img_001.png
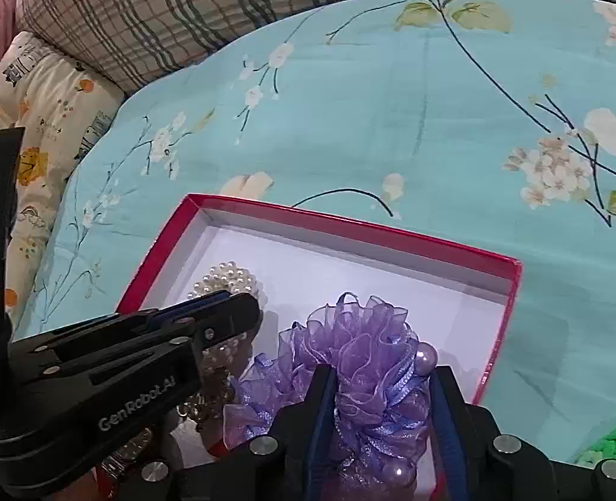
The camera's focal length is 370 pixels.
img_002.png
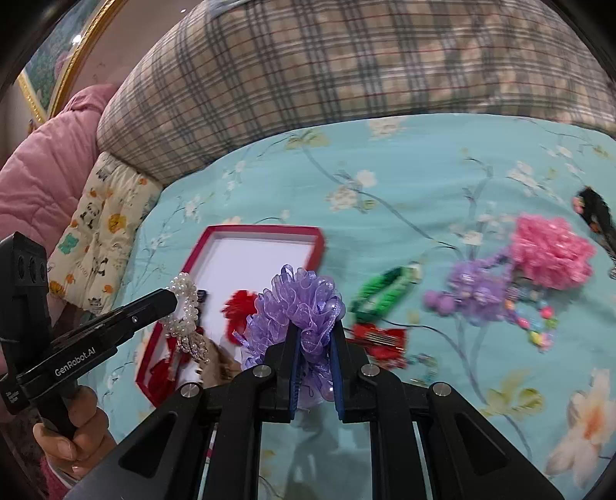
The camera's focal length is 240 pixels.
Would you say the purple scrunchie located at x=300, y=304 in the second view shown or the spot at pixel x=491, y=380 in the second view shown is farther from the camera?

The spot at pixel x=491, y=380 in the second view shown.

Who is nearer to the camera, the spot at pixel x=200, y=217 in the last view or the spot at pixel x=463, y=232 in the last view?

The spot at pixel x=463, y=232 in the last view.

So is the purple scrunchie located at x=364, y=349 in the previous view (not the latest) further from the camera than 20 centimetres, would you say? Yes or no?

No.

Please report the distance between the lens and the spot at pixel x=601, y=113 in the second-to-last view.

Around 14.2 centimetres.

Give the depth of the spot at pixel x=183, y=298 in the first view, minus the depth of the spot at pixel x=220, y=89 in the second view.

-9.7 centimetres.

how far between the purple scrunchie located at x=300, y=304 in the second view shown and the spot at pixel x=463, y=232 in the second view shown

Around 20.3 centimetres.

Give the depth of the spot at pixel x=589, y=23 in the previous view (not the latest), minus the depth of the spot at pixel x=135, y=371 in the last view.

-13.2 centimetres.

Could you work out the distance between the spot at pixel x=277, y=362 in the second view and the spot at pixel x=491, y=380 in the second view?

Around 17.4 centimetres.

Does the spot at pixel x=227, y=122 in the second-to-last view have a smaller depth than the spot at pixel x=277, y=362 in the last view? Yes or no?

No.

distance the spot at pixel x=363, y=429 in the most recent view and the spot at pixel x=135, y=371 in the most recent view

Around 36.5 centimetres.

